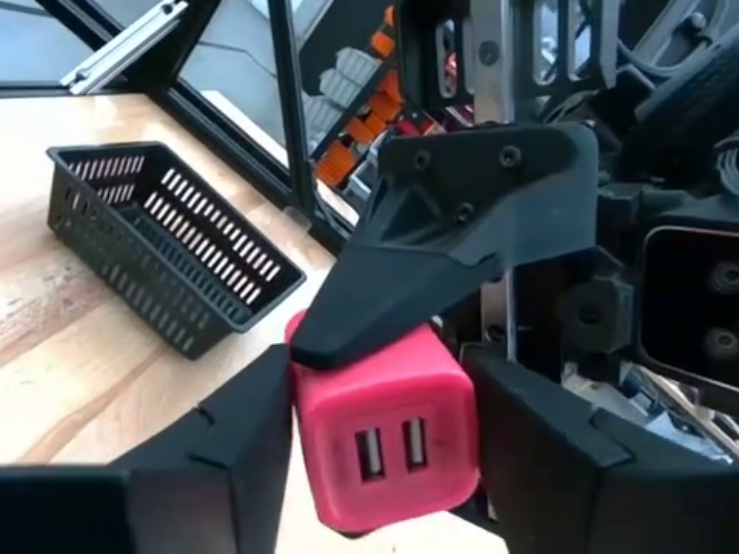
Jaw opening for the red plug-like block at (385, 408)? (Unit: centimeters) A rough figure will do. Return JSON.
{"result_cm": 3}
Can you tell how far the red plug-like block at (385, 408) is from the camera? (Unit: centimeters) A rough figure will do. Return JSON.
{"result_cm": 9}
